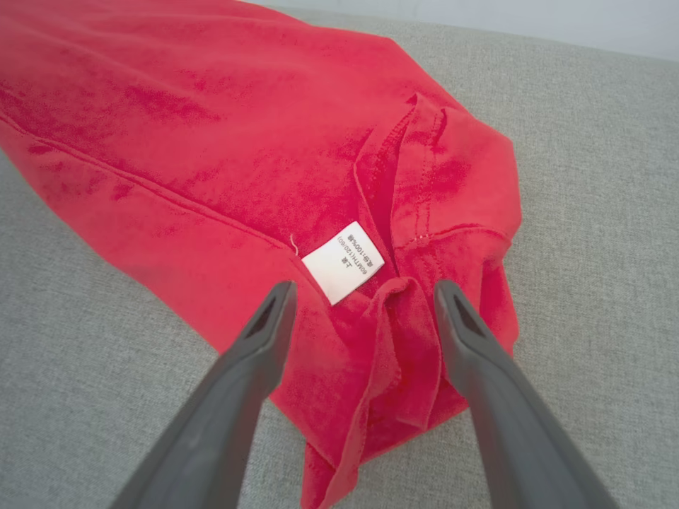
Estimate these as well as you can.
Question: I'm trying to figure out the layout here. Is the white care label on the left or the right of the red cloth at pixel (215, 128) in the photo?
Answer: Right

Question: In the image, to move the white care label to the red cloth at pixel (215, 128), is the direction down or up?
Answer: Up

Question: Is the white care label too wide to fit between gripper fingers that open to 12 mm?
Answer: Yes

